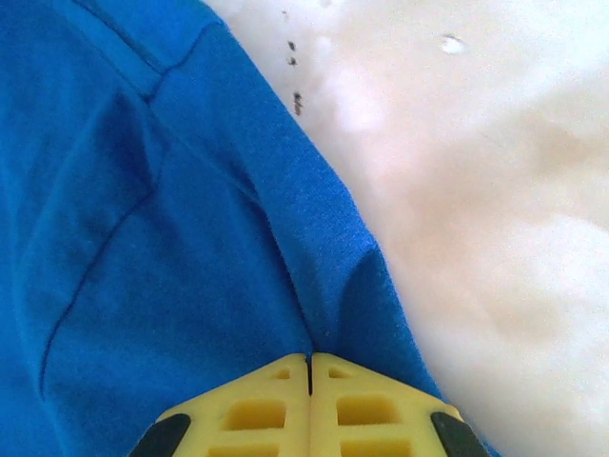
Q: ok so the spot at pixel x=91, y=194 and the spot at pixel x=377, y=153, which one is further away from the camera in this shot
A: spot at pixel x=91, y=194
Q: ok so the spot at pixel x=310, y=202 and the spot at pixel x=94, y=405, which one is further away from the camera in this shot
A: spot at pixel x=94, y=405
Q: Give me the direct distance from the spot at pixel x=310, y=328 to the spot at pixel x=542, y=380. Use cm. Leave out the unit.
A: 5.1
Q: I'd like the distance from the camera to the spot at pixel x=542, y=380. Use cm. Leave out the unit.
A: 7.7
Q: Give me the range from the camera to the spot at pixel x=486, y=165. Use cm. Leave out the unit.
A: 8.1
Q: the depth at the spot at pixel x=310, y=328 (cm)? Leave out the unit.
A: 9.3
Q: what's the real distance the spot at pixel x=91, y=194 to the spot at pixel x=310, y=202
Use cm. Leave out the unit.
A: 7.4
